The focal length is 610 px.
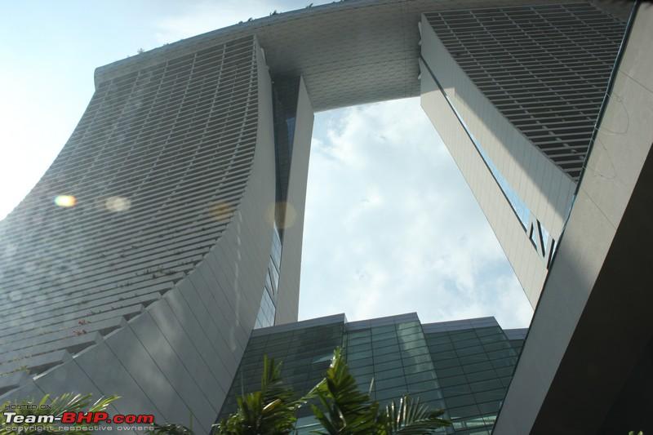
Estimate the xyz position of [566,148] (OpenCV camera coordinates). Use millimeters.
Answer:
(11742, -3400, 29703)

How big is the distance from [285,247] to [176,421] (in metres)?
25.1

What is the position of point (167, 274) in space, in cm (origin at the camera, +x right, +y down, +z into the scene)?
(-644, 232, 2458)

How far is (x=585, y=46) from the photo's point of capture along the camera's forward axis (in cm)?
4697

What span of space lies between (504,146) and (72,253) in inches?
948

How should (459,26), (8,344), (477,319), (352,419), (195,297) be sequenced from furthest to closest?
(459,26), (477,319), (195,297), (8,344), (352,419)

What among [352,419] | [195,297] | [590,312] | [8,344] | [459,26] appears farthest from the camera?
[459,26]

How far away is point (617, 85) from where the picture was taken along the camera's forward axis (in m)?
9.57

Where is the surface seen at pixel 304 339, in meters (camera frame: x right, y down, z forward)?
(-1.04, 5.86, 29.19)

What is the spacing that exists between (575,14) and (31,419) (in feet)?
195

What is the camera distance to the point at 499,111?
116 ft

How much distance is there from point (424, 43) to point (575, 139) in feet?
99.4

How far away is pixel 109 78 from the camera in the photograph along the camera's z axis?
212ft

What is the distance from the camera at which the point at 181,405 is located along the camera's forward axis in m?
20.8

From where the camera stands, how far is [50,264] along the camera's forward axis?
29.4m

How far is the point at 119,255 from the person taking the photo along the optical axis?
93.9 feet

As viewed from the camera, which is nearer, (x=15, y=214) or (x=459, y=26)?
(x=15, y=214)

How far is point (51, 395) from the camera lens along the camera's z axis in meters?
14.4

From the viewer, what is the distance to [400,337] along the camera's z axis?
27.7m

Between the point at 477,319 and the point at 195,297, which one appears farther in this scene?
the point at 477,319

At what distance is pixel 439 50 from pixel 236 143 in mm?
20294

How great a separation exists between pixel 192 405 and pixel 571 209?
1582cm

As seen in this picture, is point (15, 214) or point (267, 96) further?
point (267, 96)
